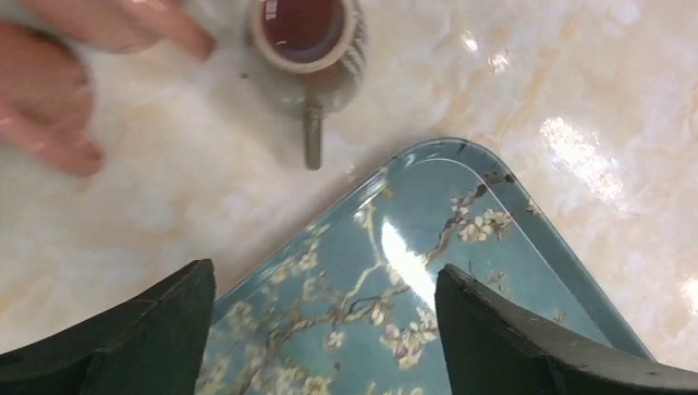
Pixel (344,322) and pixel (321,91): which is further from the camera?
pixel (344,322)
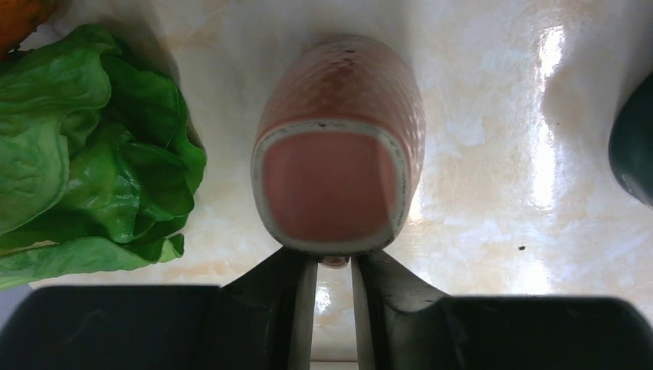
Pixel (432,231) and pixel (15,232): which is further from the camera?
pixel (432,231)
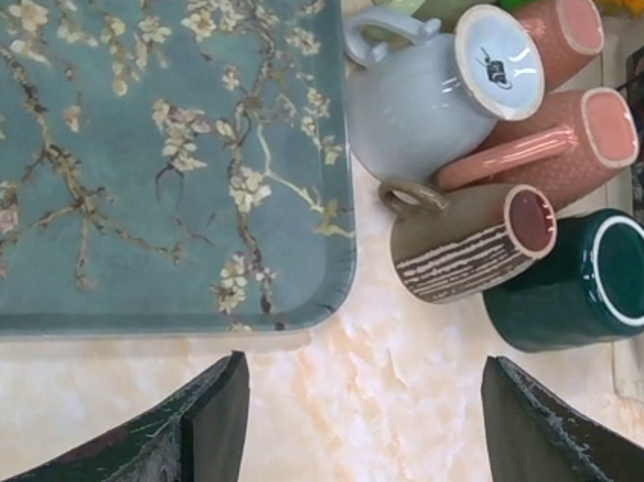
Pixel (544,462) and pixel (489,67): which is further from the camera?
pixel (489,67)
